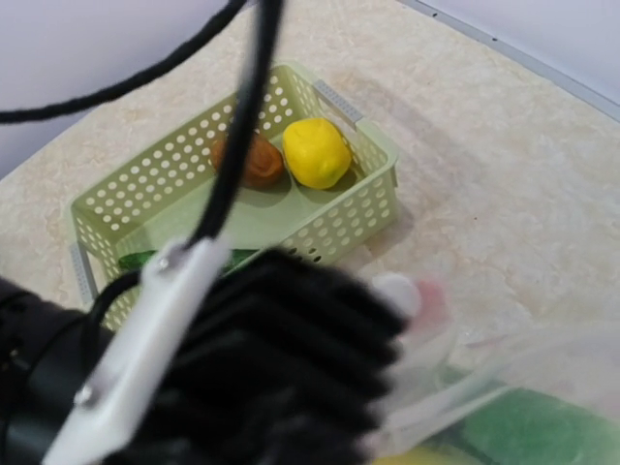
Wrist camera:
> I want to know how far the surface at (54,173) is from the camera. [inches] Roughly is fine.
I'd estimate 27 in.
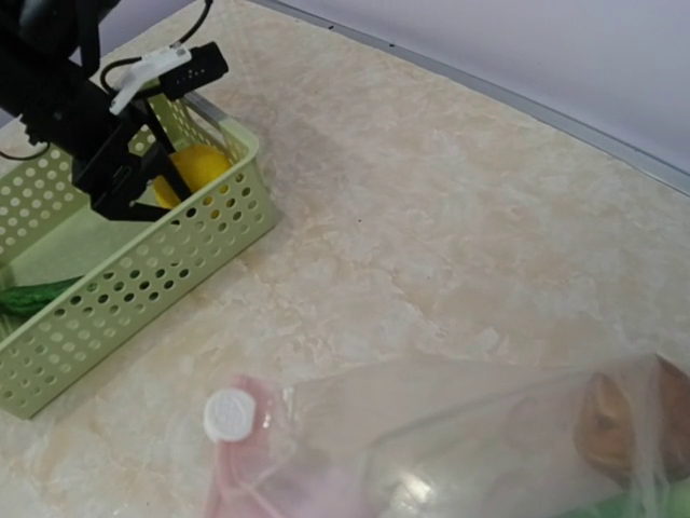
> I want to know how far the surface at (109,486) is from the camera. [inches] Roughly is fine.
I'd estimate 14 in.
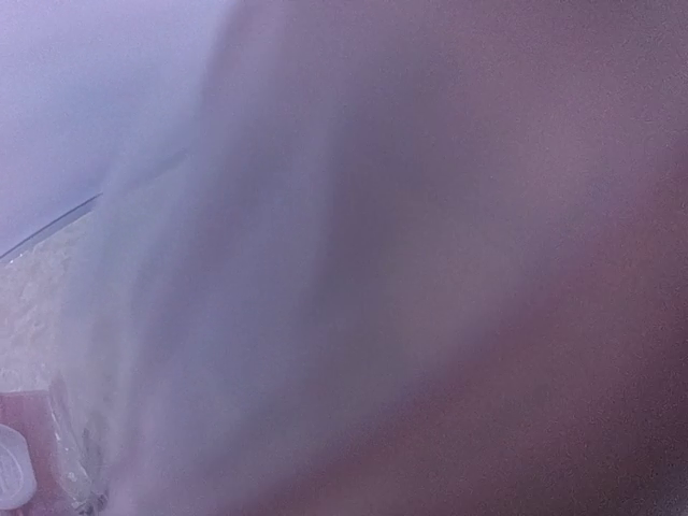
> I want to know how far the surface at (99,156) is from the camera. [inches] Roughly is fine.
I'd estimate 15 in.
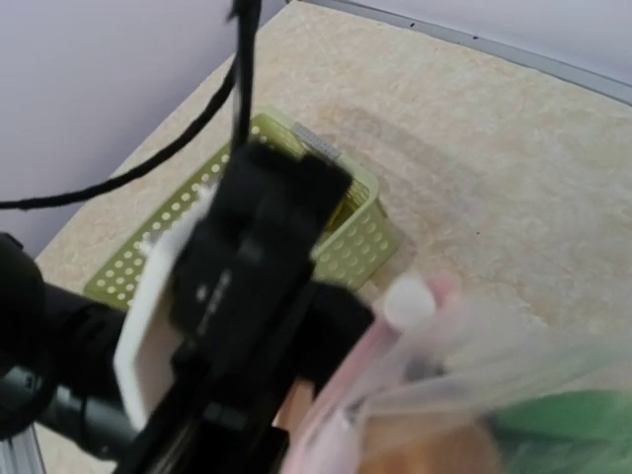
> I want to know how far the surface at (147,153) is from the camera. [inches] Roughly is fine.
I'd estimate 30 in.
